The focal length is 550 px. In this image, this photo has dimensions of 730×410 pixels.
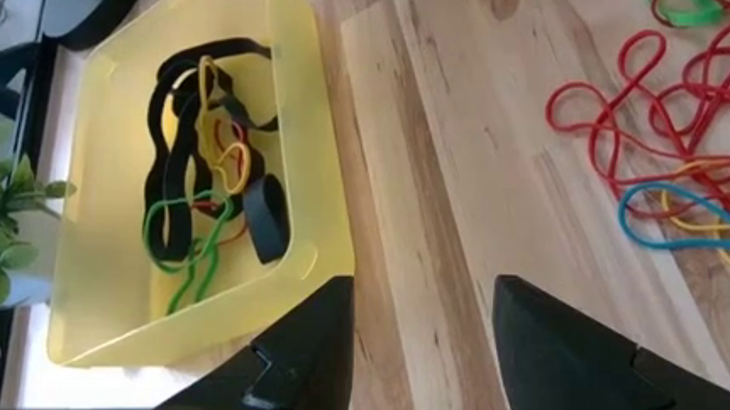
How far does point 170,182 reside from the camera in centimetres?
38.7

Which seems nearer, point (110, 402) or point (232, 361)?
point (232, 361)

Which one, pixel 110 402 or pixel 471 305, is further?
pixel 110 402

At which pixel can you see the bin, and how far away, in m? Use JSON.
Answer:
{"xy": [297, 87], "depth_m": 0.326}

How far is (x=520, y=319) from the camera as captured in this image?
0.290ft

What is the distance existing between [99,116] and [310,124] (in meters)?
0.21

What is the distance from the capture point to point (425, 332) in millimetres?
270

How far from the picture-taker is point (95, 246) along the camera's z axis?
0.38 meters

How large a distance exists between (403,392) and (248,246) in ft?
0.48

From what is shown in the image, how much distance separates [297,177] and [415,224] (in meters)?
0.07

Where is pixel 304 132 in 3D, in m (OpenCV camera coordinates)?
(-0.034, -0.040, 0.306)

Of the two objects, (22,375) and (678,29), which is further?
(22,375)

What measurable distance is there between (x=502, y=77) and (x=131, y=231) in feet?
0.93

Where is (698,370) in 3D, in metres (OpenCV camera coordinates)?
(0.127, 0.063, 0.202)

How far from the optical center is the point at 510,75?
0.982 ft

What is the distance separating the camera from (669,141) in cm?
23.9

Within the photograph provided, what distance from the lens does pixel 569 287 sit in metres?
0.24

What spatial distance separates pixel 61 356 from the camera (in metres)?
0.33
